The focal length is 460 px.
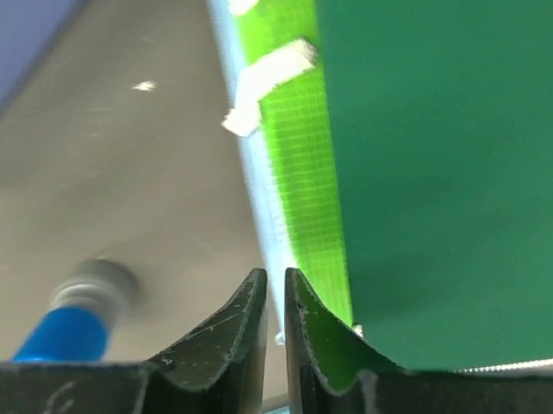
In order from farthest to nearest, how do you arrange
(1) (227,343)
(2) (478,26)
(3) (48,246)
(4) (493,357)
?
(3) (48,246)
(4) (493,357)
(2) (478,26)
(1) (227,343)

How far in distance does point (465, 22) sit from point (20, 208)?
0.184m

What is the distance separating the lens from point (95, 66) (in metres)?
0.173

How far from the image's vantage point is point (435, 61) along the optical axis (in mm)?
144

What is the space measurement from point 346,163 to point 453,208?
0.129 ft

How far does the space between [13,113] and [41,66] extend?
0.074 feet

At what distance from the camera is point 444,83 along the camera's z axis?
0.146 meters

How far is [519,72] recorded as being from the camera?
15.4 cm

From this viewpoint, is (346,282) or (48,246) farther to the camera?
(48,246)

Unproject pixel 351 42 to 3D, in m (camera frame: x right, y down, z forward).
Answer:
(0.023, -0.051, 0.143)

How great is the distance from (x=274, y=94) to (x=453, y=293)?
0.094 m

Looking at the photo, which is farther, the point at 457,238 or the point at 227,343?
the point at 457,238

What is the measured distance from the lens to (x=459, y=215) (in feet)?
0.511

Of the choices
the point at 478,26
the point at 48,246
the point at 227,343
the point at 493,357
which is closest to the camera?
the point at 227,343

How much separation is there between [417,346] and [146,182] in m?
0.124

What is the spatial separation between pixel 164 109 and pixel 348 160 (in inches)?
2.96

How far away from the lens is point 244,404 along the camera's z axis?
0.080 metres

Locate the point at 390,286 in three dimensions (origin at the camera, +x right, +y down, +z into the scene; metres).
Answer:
(0.041, 0.028, 0.162)

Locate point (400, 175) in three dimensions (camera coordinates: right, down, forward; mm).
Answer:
(41, -10, 152)

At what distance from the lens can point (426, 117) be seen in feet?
0.484

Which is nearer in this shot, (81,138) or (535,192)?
(535,192)

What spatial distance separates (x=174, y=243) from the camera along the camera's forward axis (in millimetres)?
201

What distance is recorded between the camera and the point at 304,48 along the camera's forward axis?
0.146 metres
